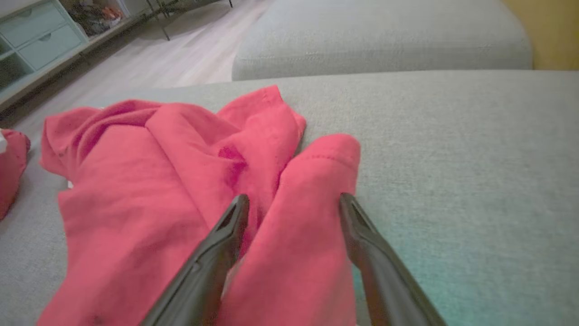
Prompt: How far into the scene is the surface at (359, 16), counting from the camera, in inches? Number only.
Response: 15.7

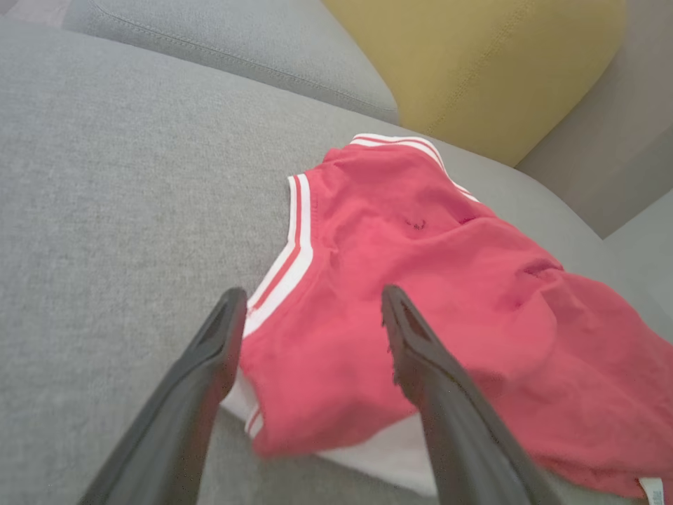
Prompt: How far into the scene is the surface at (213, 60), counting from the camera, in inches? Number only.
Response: 18.8

